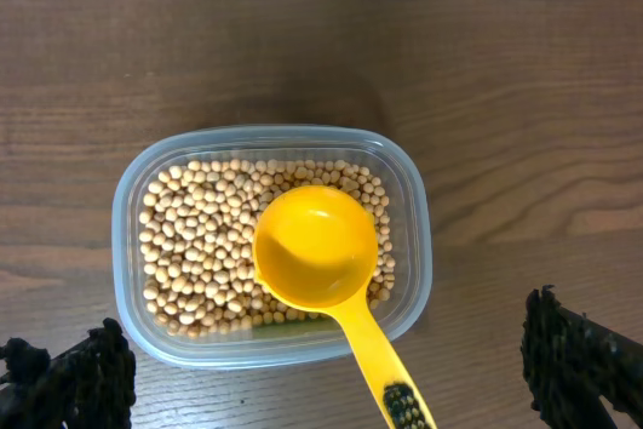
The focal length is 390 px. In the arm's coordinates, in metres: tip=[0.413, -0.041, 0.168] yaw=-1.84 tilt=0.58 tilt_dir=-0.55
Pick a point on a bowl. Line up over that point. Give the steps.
Bowl: at (291, 343)
Spot straight below the gripper: (273, 299)
Gap right in the image ≈ 0.008 m
Gap up in the image ≈ -0.021 m
Image right, in the arm's axes = (cos(yaw), sin(yaw)) = (cos(-1.84), sin(-1.84)) = (-0.266, -0.964)
Image up, in the arm's axes = (-sin(yaw), cos(yaw)) = (0.964, -0.266)
Move = gap right × image right + gap up × image up = 0.008 × (-0.266, -0.964) + (-0.021) × (0.964, -0.266) = (-0.022, -0.002) m
Goal = tip + move = (0.413, -0.041) + (-0.022, -0.002) = (0.391, -0.043) m
Distance to move = √((-0.022)² + (-0.002)²) = 0.022 m
Lined up already (within 0.02 m)? 0.022 ≥ 0.02, so no
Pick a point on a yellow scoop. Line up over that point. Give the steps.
Yellow scoop: at (315, 234)
Spot straight below the gripper: (273, 299)
Gap right in the image ≈ 0.020 m
Gap up in the image ≈ 0.036 m
Image right, in the arm's axes = (cos(yaw), sin(yaw)) = (cos(-1.84), sin(-1.84)) = (-0.266, -0.964)
Image up, in the arm's axes = (-sin(yaw), cos(yaw)) = (0.964, -0.266)
Move = gap right × image right + gap up × image up = 0.020 × (-0.266, -0.964) + 0.036 × (0.964, -0.266) = (0.029, -0.029) m
Goal = tip + move = (0.413, -0.041) + (0.029, -0.029) = (0.442, -0.070) m
Distance to move = √(0.029² + (-0.029)²) = 0.041 m
Lined up already (within 0.02 m)? 0.041 ≥ 0.02, so no
